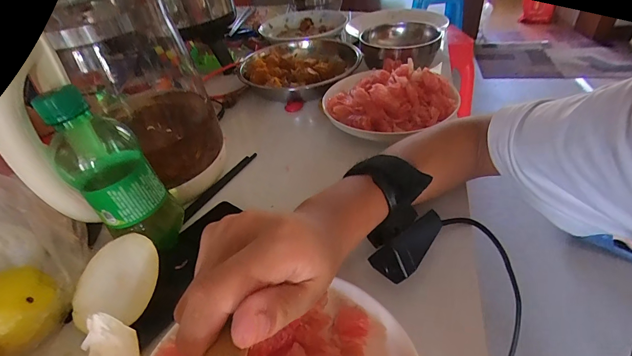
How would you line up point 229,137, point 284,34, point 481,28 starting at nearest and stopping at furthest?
point 229,137 → point 284,34 → point 481,28

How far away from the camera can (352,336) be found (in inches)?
8.92

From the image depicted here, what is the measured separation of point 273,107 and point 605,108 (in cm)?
41.1

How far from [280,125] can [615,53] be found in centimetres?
262.4

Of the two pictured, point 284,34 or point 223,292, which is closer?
point 223,292

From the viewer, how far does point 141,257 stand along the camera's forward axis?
0.273m

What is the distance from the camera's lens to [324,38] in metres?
0.643

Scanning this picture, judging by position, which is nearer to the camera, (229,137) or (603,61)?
(229,137)

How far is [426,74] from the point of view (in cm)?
43.1

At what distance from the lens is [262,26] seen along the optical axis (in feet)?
2.487

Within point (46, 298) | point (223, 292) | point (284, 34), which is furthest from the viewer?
point (284, 34)

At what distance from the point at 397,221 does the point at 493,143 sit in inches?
4.38

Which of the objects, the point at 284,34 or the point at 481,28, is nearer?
the point at 284,34

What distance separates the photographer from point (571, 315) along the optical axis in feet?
2.747

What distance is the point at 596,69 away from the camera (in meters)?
2.090

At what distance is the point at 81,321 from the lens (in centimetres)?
26.0

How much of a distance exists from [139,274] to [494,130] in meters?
0.319

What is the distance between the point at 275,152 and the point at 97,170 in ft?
1.080

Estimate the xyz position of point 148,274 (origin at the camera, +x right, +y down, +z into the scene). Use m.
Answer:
(-0.136, 0.078, 0.270)

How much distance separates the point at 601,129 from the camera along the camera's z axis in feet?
0.711

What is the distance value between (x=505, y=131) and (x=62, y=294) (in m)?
0.384

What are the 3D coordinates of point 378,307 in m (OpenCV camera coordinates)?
(0.043, 0.089, 0.228)

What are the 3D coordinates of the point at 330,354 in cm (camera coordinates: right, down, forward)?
(0.9, 11.3, 21.4)
